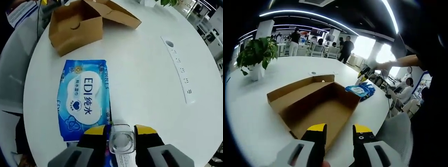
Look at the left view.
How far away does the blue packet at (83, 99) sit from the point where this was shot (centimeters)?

16.6cm

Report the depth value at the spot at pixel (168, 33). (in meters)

0.314m

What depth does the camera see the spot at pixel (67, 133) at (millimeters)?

138mm

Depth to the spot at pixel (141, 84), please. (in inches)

8.8in

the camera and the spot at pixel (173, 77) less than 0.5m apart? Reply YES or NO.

YES

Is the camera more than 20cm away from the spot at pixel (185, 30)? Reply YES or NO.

YES

